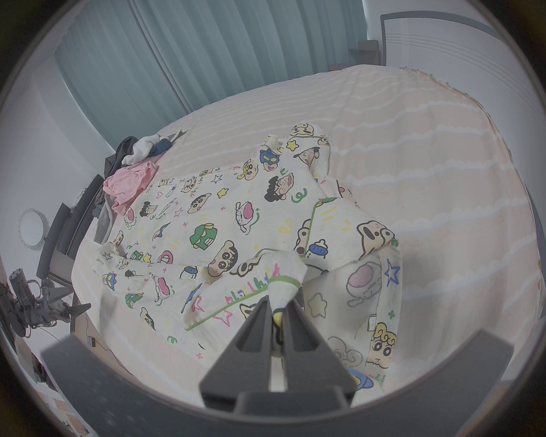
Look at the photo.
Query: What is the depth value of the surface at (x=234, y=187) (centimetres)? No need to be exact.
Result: ~25 centimetres.
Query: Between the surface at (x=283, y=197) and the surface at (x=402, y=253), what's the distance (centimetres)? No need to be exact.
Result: ~16 centimetres.
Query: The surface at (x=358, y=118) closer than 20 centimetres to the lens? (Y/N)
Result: N.
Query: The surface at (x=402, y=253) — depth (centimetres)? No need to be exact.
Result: ~13 centimetres.
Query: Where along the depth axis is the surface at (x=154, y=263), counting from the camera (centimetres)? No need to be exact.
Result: ~20 centimetres.
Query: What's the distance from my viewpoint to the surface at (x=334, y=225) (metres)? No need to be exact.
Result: ~0.14 metres.
